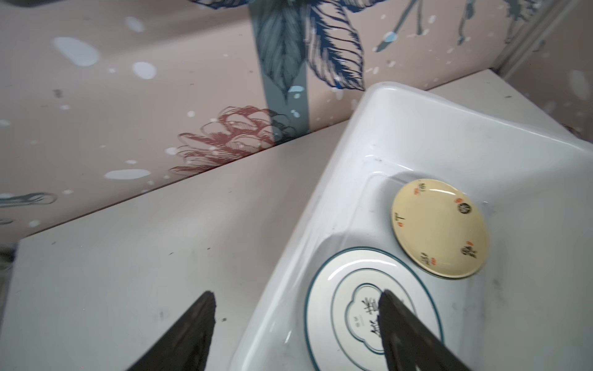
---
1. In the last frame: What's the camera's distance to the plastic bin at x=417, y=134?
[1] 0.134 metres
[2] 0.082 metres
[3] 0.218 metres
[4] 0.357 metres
4
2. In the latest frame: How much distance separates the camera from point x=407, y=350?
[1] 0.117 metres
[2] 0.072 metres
2
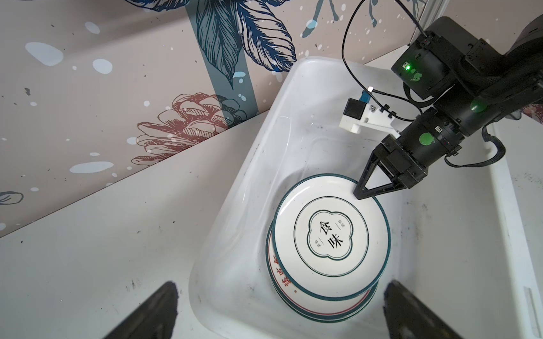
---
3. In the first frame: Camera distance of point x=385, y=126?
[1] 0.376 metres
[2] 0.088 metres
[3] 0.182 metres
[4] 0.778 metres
1
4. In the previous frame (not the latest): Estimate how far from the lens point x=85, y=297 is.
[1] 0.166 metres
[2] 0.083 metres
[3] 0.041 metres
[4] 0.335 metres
4
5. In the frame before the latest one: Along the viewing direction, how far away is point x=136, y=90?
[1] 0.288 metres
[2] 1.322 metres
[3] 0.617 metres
1
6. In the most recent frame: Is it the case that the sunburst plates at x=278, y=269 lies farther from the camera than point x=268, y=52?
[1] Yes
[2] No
2
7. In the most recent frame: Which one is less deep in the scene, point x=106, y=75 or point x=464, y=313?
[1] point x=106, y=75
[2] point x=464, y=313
2
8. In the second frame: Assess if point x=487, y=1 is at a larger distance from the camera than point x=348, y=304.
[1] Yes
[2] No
1
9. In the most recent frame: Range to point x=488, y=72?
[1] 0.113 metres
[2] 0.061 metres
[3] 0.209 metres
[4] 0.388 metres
3
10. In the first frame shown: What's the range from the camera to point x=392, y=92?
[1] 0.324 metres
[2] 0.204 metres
1
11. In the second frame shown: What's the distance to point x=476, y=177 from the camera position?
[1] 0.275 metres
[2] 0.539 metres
1
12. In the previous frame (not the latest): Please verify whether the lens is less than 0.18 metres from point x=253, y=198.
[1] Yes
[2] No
2
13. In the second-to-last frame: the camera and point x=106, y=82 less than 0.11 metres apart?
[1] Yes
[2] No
2
